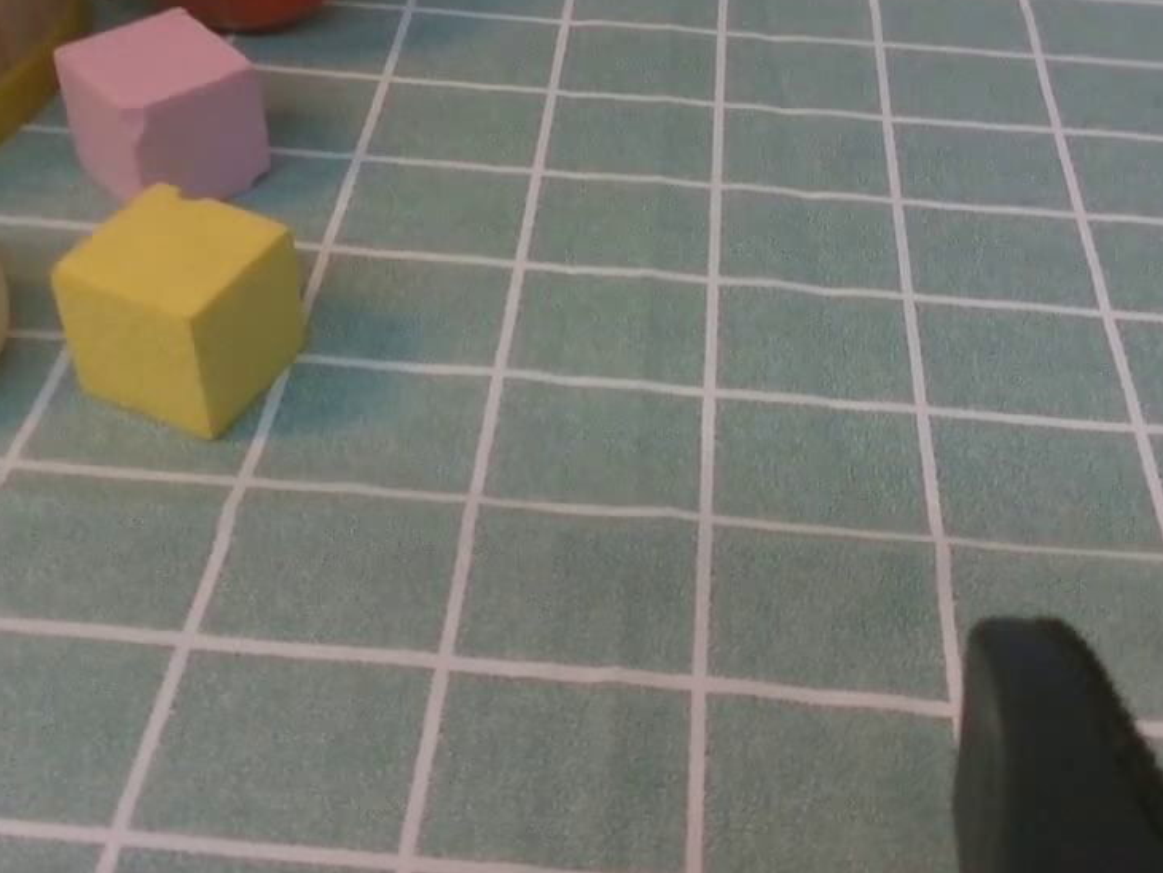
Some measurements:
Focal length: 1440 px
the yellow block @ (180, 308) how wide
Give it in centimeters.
5.4 centimeters
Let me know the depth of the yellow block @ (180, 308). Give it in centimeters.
28.6 centimeters
